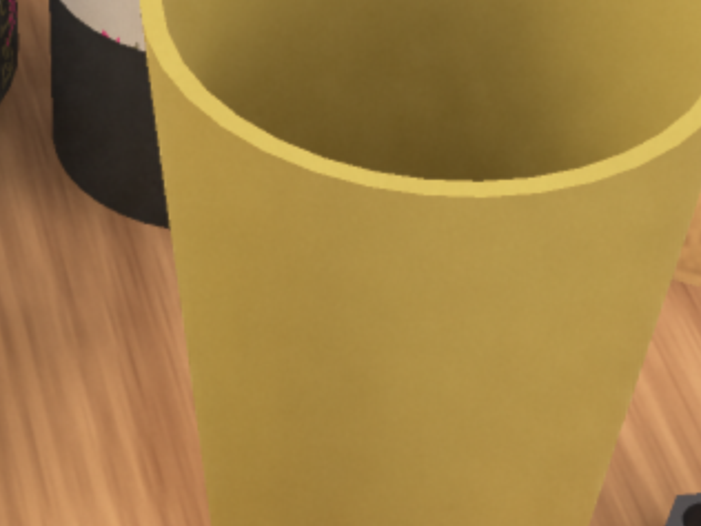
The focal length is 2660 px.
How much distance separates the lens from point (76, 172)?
496 millimetres

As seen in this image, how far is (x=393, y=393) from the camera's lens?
14.13 inches

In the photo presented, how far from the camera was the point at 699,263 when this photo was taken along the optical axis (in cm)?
48.3

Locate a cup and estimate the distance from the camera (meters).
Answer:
(413,309), 0.345 meters

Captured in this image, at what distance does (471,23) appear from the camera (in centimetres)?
40.5
